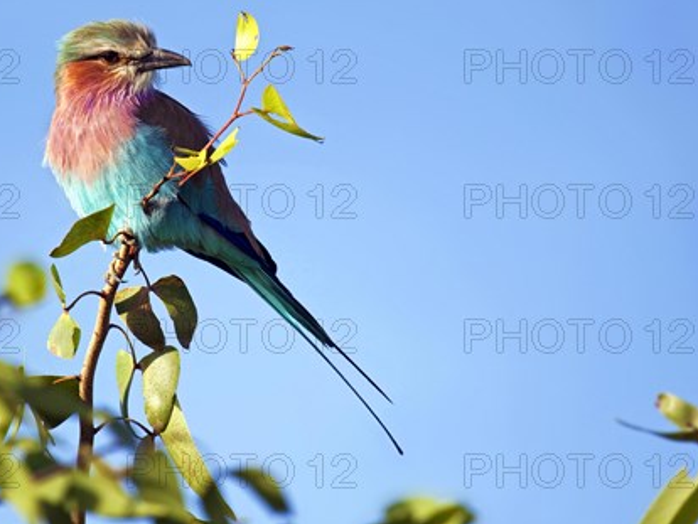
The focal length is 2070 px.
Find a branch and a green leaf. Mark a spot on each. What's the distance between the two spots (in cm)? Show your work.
Branch: pixel (91, 364), depth ≈ 121.6 cm
Green leaf: pixel (189, 459), depth ≈ 125.9 cm
Difference across the image ≈ 8.1 cm
Depth difference = 125.9 - 121.6 = 4.3 cm
Total distance = sqrt(difference across the image^2 + depth difference^2) = sqrt(8.1^2 + 4.3^2) = 9.2 cm
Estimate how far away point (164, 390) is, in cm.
128.7
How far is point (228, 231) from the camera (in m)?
1.858
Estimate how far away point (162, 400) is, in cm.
128.1
